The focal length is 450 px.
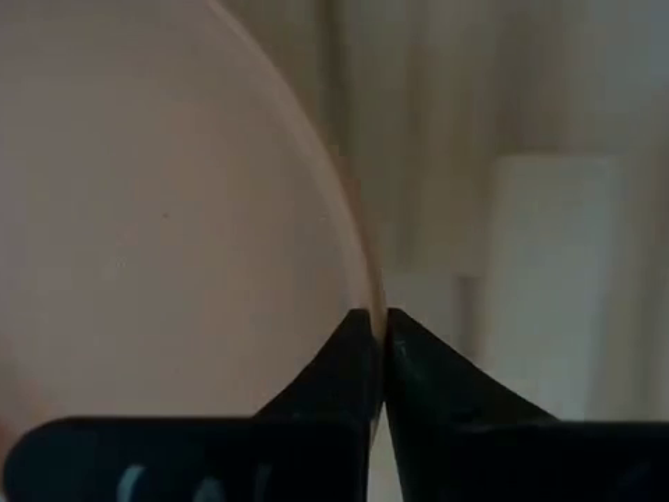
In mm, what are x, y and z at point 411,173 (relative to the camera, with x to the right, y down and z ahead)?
(29, -29, 170)

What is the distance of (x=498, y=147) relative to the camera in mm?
155

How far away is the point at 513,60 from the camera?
14.5 centimetres

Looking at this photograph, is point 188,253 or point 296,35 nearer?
point 188,253

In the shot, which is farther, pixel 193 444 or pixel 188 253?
pixel 188 253

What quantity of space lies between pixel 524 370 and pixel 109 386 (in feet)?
0.50

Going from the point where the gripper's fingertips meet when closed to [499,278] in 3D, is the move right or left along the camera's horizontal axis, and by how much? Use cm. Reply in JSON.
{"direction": "right", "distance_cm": 5.1}

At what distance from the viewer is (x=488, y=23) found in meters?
0.14

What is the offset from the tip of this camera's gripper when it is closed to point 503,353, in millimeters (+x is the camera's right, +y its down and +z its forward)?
(57, 22, 73)

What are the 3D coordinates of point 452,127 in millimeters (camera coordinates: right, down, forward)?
(41, -43, 158)

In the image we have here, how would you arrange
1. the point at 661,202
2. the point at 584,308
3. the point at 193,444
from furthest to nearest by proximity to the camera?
the point at 584,308 → the point at 661,202 → the point at 193,444

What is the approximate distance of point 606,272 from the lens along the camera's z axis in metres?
0.16

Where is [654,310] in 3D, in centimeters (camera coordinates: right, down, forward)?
(11.3, 2.1, 15.6)

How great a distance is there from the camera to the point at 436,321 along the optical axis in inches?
7.37

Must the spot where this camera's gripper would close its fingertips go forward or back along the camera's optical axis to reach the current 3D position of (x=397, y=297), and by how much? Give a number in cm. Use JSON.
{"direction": "forward", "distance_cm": 8.1}

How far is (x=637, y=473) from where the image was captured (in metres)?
0.04

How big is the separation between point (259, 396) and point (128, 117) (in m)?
0.08

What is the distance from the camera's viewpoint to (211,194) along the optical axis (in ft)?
0.37

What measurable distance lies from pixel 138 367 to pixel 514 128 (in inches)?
5.64

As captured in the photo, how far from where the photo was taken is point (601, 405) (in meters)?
0.17

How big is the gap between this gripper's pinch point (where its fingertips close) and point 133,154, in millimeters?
78

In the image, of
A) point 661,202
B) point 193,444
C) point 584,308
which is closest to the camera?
point 193,444

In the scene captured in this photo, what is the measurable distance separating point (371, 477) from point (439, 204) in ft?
0.48

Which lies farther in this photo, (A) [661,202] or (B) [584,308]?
(B) [584,308]

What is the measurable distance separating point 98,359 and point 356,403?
110 mm

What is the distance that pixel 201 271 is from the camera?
0.12 meters

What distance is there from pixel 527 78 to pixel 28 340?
7.24 inches
